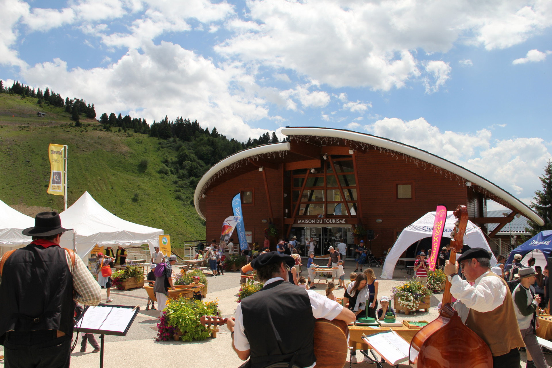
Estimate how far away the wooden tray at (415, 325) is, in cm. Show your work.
Edges: (402, 322), (428, 323)
Actual size ≈ 34.0 cm
Size in the image = √((428 - 402)² + (323 - 322)²) = 26 px
Focal length ≈ 360 px
Distance from the camera = focal length · actual size / size in the image = 360 · 34.0 / 26 = 470.8 cm
